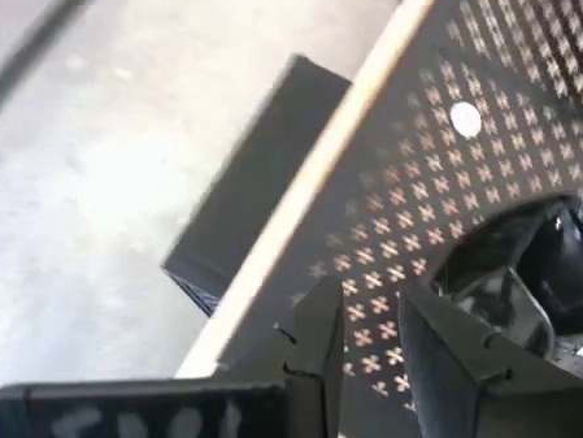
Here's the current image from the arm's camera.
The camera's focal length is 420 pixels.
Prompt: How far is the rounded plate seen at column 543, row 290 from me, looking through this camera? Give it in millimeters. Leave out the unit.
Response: 152

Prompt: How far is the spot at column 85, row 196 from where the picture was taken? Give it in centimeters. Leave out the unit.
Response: 123.3

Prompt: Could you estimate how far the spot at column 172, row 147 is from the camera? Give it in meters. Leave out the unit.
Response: 1.250

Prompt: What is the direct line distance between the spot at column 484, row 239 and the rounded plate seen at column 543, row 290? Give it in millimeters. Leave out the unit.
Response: 29

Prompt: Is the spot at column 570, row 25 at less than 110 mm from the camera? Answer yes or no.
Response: no

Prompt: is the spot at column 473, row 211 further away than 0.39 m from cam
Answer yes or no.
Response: no

